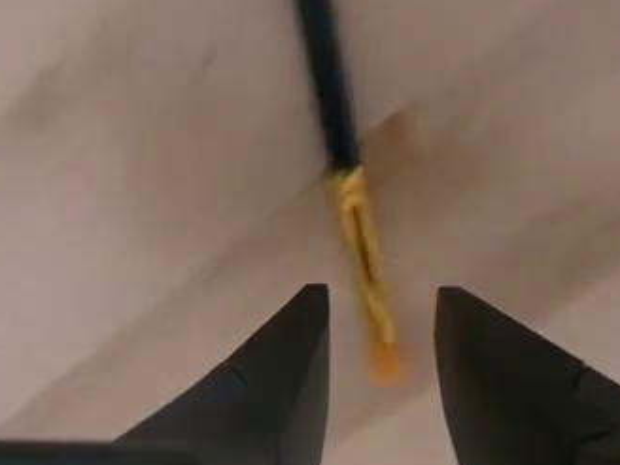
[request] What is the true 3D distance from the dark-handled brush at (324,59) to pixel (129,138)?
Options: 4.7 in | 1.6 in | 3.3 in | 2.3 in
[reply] 1.6 in
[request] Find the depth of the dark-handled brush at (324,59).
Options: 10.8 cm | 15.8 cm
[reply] 10.8 cm
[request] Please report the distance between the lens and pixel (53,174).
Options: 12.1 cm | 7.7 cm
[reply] 12.1 cm
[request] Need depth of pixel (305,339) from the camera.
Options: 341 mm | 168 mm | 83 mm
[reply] 83 mm
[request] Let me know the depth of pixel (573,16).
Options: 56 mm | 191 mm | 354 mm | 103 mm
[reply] 103 mm
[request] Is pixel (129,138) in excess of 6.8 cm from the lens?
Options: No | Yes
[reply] Yes
